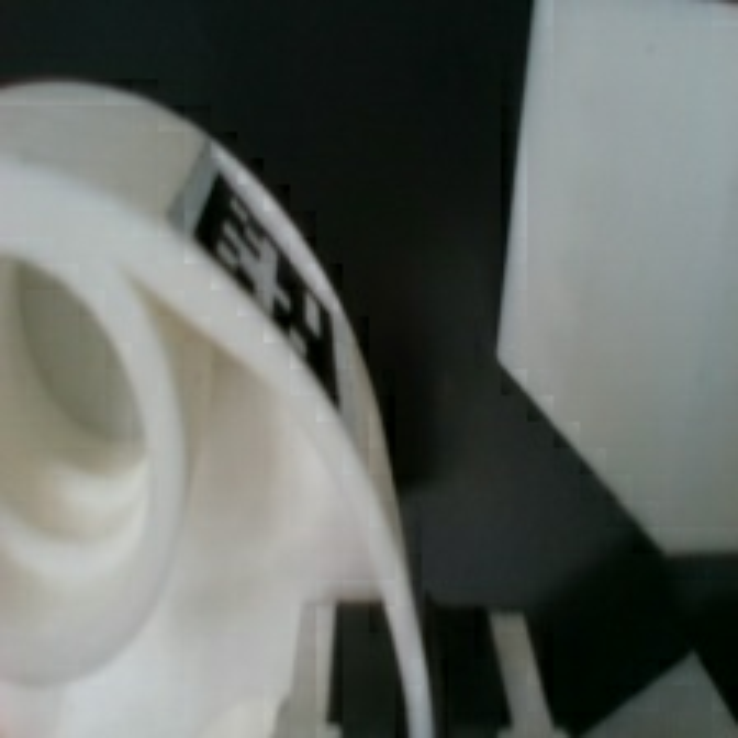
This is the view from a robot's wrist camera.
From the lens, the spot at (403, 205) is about 8.5 cm away.
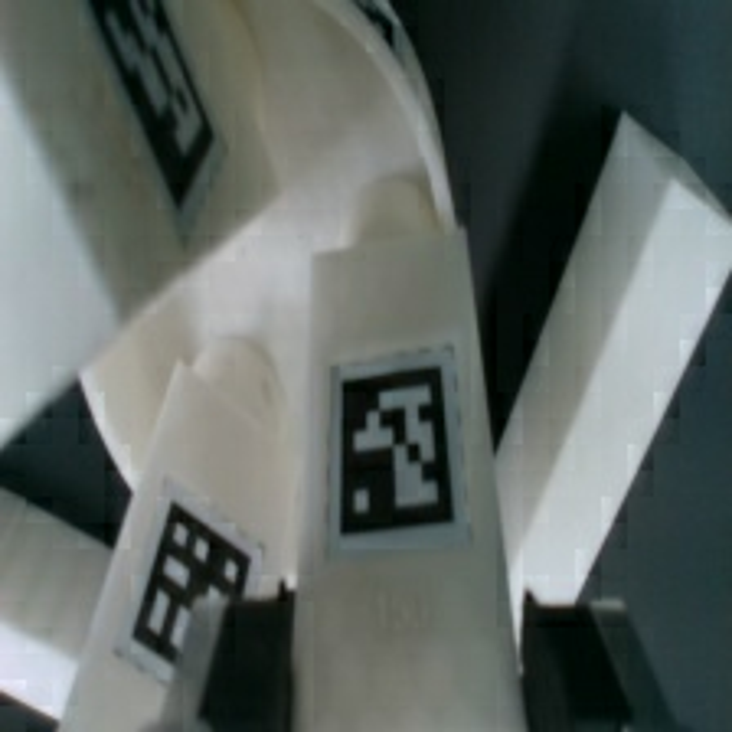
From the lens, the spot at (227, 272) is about 15.3 cm away.
